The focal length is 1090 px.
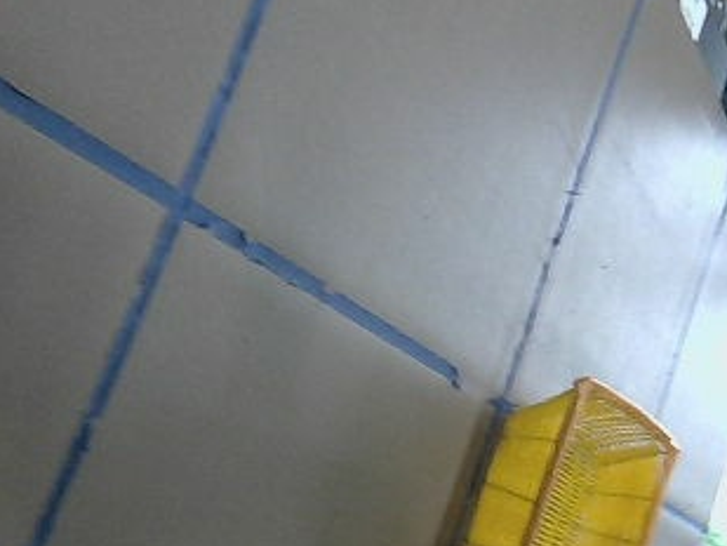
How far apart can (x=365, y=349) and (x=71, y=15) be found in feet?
0.790

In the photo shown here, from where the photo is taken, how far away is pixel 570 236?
760 millimetres

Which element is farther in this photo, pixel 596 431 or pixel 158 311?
pixel 596 431

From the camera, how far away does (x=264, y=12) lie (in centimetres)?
49.7

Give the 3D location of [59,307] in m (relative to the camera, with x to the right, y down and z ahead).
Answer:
(-0.115, 0.013, 0.432)

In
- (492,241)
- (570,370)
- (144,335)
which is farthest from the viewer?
(570,370)

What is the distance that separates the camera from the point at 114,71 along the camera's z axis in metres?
0.438

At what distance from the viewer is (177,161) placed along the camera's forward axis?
46.8 cm

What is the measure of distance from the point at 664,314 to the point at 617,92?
23.0 centimetres

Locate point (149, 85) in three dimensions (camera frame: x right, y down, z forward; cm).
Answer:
(-8.4, -7.4, 45.2)

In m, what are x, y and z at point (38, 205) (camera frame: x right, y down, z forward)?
(-0.118, -0.024, 0.419)

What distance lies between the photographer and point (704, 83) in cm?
91.7

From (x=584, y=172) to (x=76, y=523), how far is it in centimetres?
44.6

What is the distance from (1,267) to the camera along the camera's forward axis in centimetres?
41.0

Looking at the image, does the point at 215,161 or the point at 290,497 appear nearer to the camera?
the point at 215,161

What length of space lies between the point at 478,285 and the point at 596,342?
0.186 meters

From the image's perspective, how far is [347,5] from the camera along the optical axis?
0.539 meters

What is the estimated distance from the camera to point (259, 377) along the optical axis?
52.6cm

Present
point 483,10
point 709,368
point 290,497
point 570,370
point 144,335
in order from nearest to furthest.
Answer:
point 144,335, point 290,497, point 483,10, point 570,370, point 709,368

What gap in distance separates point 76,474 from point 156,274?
0.285ft

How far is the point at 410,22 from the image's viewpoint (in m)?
0.581

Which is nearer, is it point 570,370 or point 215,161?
point 215,161

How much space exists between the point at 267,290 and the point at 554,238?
0.933ft
